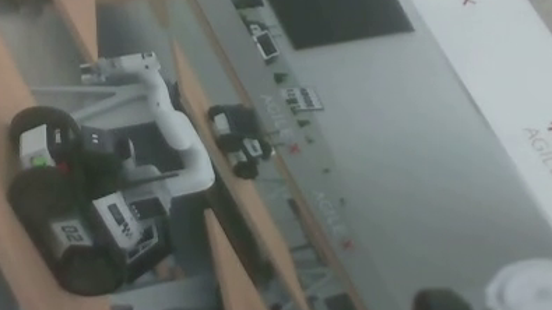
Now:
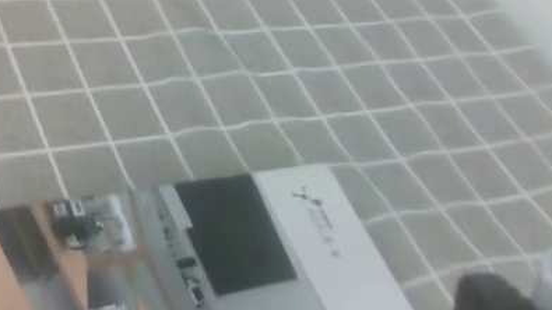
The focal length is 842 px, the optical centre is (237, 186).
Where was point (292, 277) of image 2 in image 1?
[406, 29]
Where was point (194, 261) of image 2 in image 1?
[260, 0]
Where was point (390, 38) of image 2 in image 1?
out of view
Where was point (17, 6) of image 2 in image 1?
out of view
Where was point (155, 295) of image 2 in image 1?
[202, 44]
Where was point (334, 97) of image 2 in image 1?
out of view
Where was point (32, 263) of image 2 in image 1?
out of view
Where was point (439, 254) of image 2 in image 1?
out of view
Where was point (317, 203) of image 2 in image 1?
out of view
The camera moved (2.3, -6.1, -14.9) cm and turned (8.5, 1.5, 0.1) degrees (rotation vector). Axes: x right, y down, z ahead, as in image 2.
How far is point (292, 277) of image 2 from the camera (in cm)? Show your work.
Same point in image 1: (406, 29)
Lens distortion: small
Corrected for the turn = (406, 29) rotated by (-8.5, -1.5, -0.1) degrees = (380, 156)
Disparity in y = 156 - 277 = -121 px
Pixels from centre = 156 - 186 = -30 px
Depth = (focal length * move down - pixels from centre * move ahead) / disparity = (842 * (-6.1) - (-30) * (-14.9)) / (-121) = (-5136.2 - 447) / (-121) = -5583.2 / (-121) = 46.1 cm
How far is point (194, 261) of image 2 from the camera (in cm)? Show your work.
Same point in image 1: (260, 0)
Lens distortion: small
Corrected for the turn = (260, 0) rotated by (-8.5, -1.5, -0.1) degrees = (237, 128)
Disparity in y = 128 - 261 = -133 px
Pixels from centre = 128 - 186 = -58 px
Depth = (focal length * move down - pixels from centre * move ahead) / disparity = (842 * (-6.1) - (-58) * (-14.9)) / (-133) = (-5136.2 - 864.2) / (-133) = -6000.4 / (-133) = 45.1 cm
